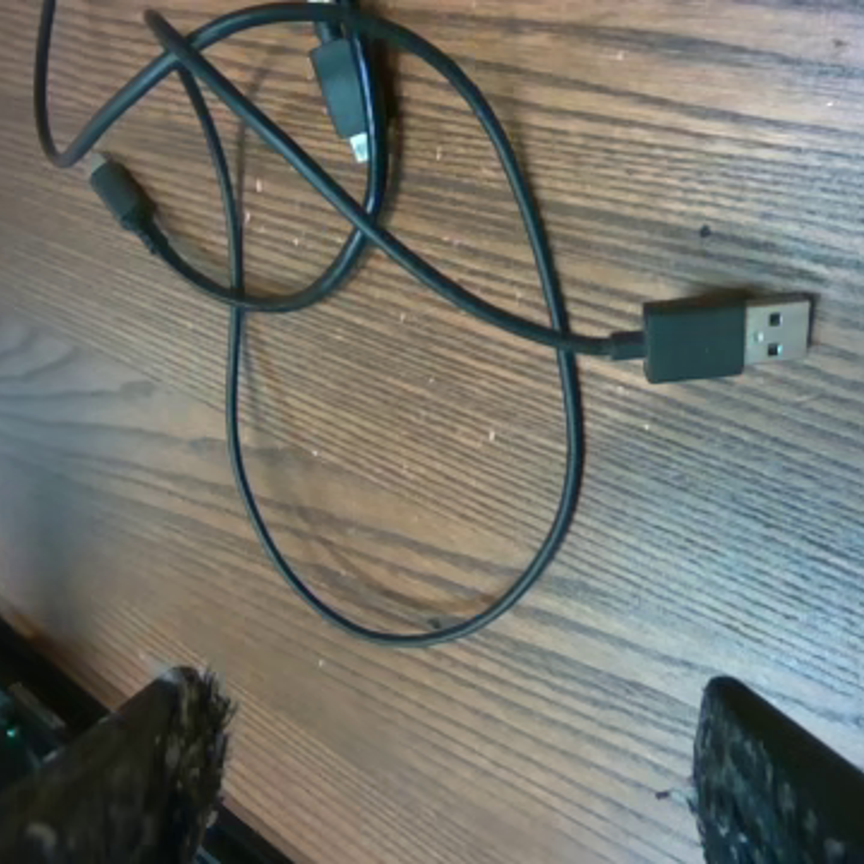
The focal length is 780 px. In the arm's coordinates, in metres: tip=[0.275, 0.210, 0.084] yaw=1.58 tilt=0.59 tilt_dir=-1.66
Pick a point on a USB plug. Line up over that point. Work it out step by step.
USB plug: at (728, 337)
Going straight down, the gripper lands at: (712, 457)
Gap right in the image ~ 0.003 m
Gap up in the image ~ 0.030 m
Image right, in the arm's axes = (cos(yaw), sin(yaw)) = (cos(1.58), sin(1.58)) = (-0.009, 1.000)
Image up, in the arm's axes = (-sin(yaw), cos(yaw)) = (-1.000, -0.009)
Move = gap right * image right + gap up * image up = 0.003 * (-0.009, 1.000) + 0.030 * (-1.000, -0.009) = (-0.030, 0.003) m
Target = tip + move = (0.275, 0.210) + (-0.030, 0.003) = (0.245, 0.213) m
Distance to move = sqrt((-0.030)**2 + 0.003**2) = 0.030 m
Lined up to begin with (within 0.02 m)? 0.030 >= 0.02, so no
